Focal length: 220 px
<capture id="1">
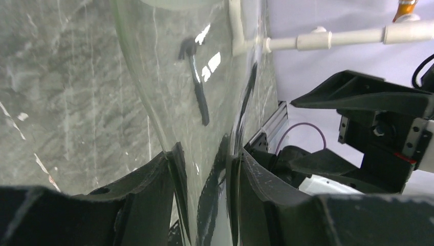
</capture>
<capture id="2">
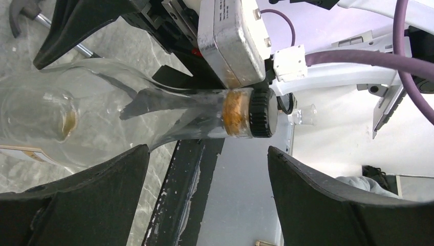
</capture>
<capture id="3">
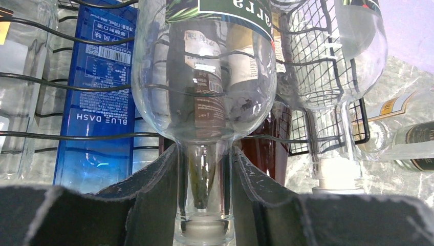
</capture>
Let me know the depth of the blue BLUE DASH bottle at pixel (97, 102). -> About 0.200m
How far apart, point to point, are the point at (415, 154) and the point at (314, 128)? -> About 0.250m
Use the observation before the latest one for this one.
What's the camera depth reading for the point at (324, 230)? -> About 0.071m
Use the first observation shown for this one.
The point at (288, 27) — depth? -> About 0.641m
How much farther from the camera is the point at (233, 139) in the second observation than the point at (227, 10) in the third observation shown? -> 0.436m
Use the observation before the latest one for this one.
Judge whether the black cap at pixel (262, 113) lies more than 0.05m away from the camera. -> Yes
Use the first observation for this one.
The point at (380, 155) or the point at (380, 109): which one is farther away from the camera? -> The point at (380, 155)
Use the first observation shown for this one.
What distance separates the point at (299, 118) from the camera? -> About 0.767m
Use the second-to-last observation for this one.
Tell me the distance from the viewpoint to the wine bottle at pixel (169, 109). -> About 0.156m
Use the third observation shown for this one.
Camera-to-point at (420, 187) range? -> About 0.389m
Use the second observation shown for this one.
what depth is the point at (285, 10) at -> About 0.593m
